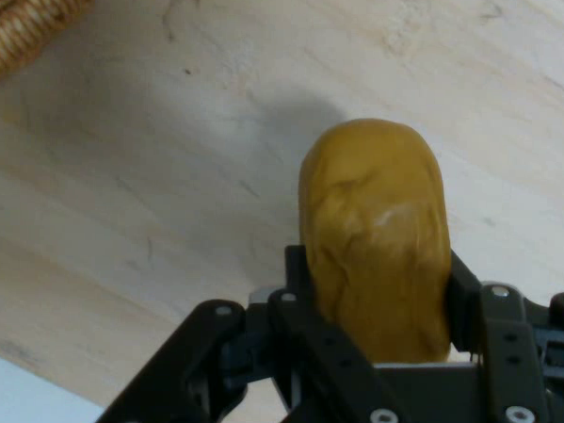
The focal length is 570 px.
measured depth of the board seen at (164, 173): 9 inches
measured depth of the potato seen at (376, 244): 6 inches
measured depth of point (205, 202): 9 inches
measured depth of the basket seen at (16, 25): 6 inches
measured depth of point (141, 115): 9 inches
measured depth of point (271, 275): 9 inches
